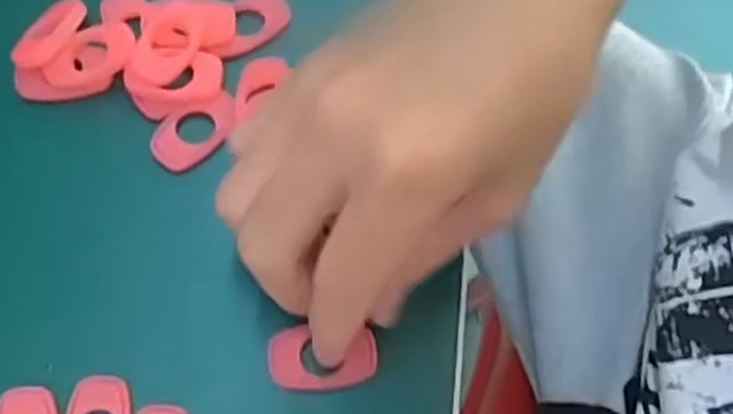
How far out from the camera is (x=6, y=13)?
29.2cm

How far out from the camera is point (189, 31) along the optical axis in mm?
282

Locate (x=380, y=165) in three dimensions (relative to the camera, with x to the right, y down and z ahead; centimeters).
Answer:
(0.3, -1.0, 19.4)

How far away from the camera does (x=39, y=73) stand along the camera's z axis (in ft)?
0.897

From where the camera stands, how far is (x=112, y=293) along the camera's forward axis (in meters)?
0.262

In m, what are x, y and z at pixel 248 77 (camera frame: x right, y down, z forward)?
(-0.041, -0.045, 0.284)

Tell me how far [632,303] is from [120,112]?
0.293 metres

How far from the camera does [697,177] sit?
385 mm

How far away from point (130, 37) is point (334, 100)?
0.110 meters

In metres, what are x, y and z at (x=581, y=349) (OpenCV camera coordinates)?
(0.117, 0.077, 0.460)

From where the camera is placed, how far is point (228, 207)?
22.9 cm

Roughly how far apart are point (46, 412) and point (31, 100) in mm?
105

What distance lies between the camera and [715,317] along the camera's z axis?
14.32 inches

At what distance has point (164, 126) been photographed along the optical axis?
27.7cm

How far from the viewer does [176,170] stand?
272 mm
